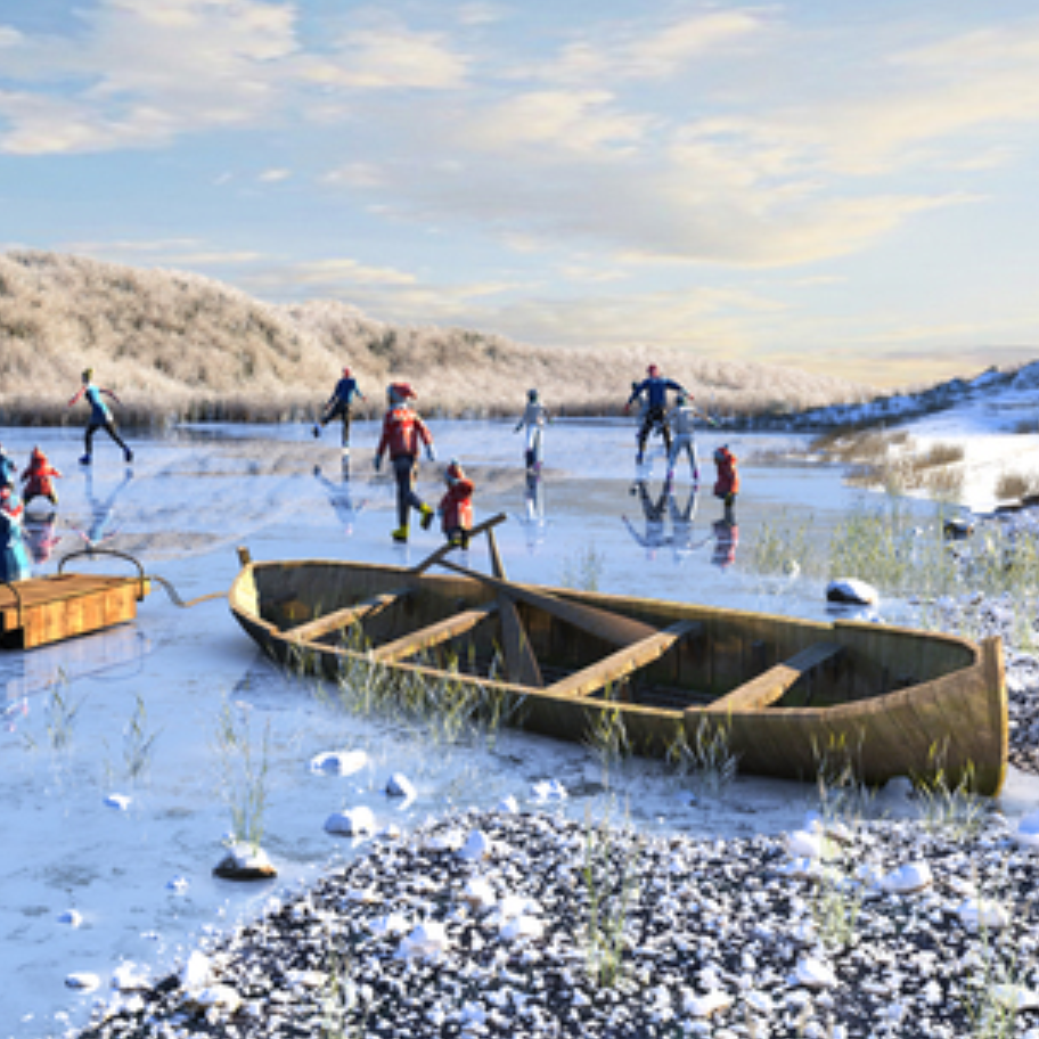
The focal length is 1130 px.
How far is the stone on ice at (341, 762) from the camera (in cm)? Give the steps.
Edges: (309, 763), (367, 761)
Real size ≈ 30.2 cm
Size in pixels = √((367 − 309)² + (763 − 761)²) = 58 px
Depth = focal length × real size ÷ size in pixels = 1130 × 30.2 ÷ 58 = 588.4 cm
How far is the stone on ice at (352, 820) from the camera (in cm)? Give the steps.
Edges: (323, 824), (375, 818)
Real size ≈ 23.1 cm
Size in pixels = √((375 − 323)² + (824 − 818)²) = 52 px
Depth = focal length × real size ÷ size in pixels = 1130 × 23.1 ÷ 52 = 502.0 cm
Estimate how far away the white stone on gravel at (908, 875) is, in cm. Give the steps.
Edges: (877, 885), (931, 872)
Real size ≈ 21.2 cm
Size in pixels = √((931 − 877)² + (885 − 872)²) = 56 px
Depth = focal length × real size ÷ size in pixels = 1130 × 21.2 ÷ 56 = 427.8 cm
